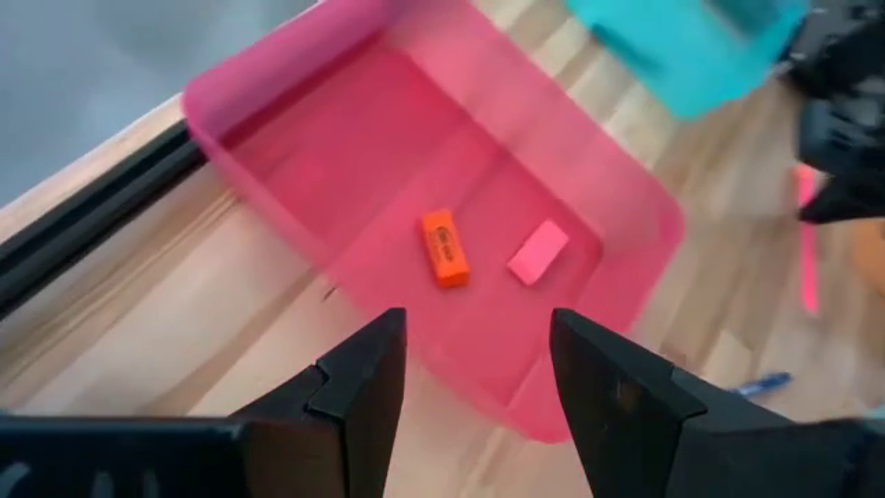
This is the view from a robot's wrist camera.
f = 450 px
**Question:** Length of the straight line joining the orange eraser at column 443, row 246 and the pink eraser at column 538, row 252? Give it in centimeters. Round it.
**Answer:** 7 cm

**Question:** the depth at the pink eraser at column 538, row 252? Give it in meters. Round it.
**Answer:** 0.32 m

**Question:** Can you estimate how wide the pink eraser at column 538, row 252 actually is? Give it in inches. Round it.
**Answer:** 1 in

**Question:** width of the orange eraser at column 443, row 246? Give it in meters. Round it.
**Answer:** 0.02 m

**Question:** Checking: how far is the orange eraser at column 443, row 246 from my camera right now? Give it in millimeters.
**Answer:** 293 mm

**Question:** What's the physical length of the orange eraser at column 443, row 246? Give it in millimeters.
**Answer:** 51 mm

